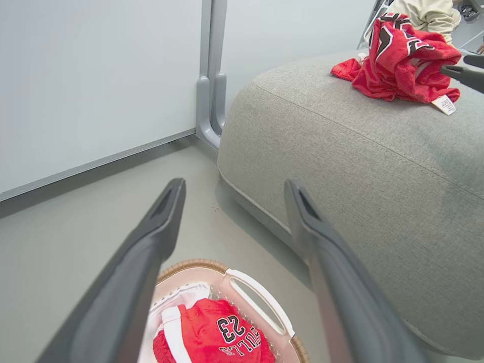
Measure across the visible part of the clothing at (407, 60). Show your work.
Actual size ~ 10.9 cm
Edge pixels: (386, 100), (423, 31)
Apparent size = sqrt((423 - 386)**2 + (100 - 31)**2) = 78 px
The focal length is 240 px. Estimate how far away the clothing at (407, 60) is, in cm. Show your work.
Distance = focal length * actual size / apparent size = 240 * 10.9 / 78 = 33.5 cm
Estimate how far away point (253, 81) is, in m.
0.467
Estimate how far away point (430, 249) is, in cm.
30.4
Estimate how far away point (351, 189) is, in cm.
35.1
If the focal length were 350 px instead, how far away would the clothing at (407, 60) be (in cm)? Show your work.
Distance = focal length * actual size / apparent size = 350 * 10.9 / 78 = 48.9 cm
